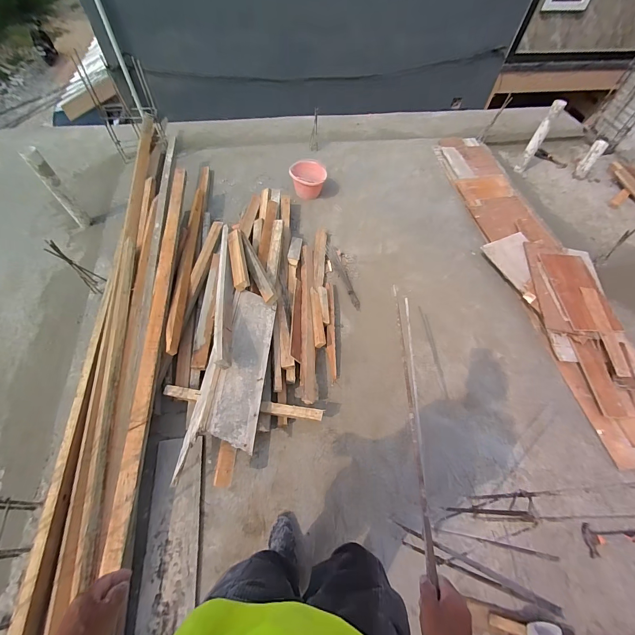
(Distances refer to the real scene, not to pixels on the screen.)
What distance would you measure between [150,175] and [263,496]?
81.93 inches

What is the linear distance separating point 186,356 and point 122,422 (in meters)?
0.363

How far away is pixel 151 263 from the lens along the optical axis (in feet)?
5.107

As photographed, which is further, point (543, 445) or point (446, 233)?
point (446, 233)

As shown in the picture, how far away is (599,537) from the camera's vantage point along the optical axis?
112.8 centimetres

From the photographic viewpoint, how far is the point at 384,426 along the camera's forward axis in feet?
4.592

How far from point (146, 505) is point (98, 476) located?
209mm

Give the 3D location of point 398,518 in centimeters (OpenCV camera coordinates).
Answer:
(29.4, 72.5, 110.9)

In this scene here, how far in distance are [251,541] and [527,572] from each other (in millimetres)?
974

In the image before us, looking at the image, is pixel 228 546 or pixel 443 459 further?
pixel 443 459

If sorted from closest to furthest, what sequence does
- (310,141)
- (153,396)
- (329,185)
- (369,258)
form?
(153,396), (369,258), (329,185), (310,141)

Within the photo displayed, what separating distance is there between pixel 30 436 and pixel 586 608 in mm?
2222

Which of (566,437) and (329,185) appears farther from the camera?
(329,185)

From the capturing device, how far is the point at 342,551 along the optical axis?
0.715 m

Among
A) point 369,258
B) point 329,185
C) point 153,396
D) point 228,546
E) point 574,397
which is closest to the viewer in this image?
point 228,546

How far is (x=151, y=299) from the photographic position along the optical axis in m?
1.443

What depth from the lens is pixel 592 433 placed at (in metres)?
1.341

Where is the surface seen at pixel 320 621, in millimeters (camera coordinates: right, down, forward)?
(5, 429, 434)

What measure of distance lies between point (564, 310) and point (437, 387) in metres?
0.796

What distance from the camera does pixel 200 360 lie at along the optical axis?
4.494 feet

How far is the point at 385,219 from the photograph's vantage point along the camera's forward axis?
6.838 feet

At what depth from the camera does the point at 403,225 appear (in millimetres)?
2056

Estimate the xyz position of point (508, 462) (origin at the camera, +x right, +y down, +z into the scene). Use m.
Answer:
(0.793, 0.602, 1.280)
